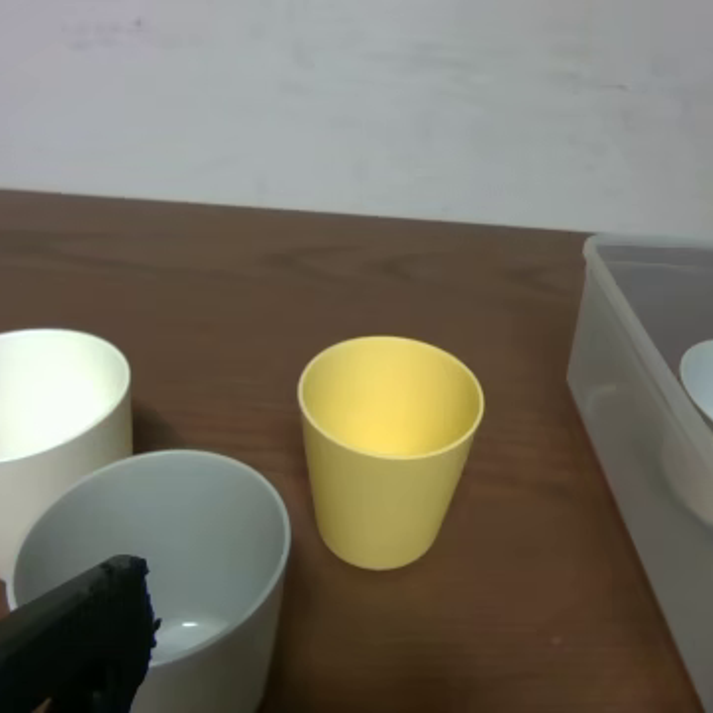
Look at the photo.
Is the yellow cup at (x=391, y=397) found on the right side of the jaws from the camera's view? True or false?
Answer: False
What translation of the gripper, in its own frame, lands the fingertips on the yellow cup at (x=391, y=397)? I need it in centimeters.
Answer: 2.6 cm to the left, 7.7 cm down, 19.2 cm forward
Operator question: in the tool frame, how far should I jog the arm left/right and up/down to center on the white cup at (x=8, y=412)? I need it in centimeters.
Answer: 18.2 cm to the left, 6.5 cm down
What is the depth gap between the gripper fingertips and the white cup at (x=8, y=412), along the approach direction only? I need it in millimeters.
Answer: Approximately 157 mm
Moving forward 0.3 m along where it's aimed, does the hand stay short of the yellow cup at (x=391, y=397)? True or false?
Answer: False
